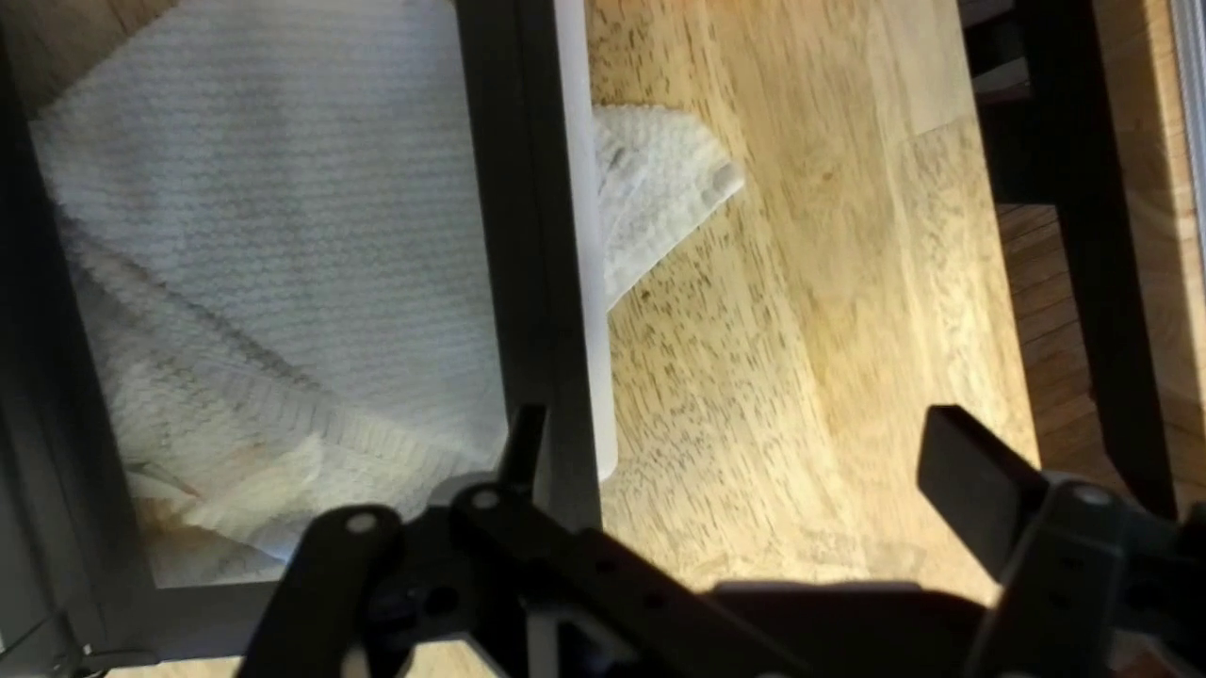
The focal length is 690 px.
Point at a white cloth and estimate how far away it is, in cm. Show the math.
Location: (257, 147)
Opposite edges: (86, 324), (480, 217)
Apparent span = √((480 - 86)² + (324 - 217)²) = 408 px
Real span ≈ 13.5 cm
Depth = focal length · real span / apparent span = 690 · 13.5 / 408 = 22.8 cm
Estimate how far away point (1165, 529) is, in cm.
11.3
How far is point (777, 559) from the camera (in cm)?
32.7
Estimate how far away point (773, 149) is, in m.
0.282
